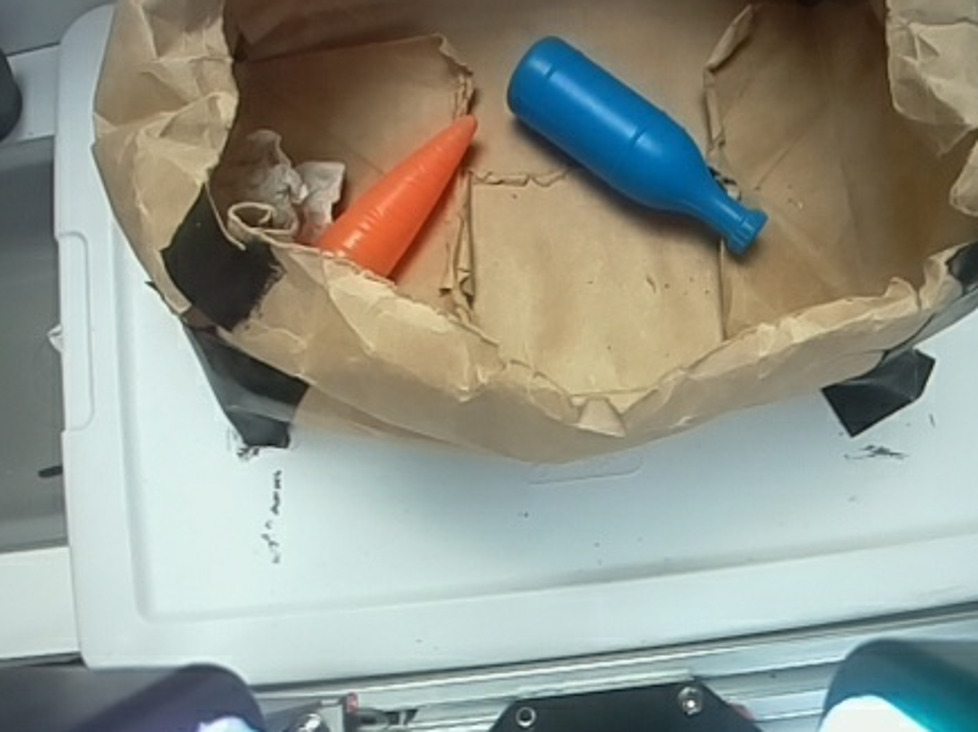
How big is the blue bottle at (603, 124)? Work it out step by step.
Actual size ~ 11.0 cm
Edge pixels: (518, 63), (756, 234)
Apparent size = sqrt((756 - 518)**2 + (234 - 63)**2) = 293 px
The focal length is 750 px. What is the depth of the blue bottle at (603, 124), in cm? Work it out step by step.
Depth = focal length * actual size / apparent size = 750 * 11.0 / 293 = 28.2 cm
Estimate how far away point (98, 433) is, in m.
0.296
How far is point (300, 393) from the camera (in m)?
0.215
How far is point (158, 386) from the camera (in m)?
0.298
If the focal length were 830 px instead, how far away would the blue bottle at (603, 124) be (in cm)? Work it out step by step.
Depth = focal length * actual size / apparent size = 830 * 11.0 / 293 = 31.2 cm
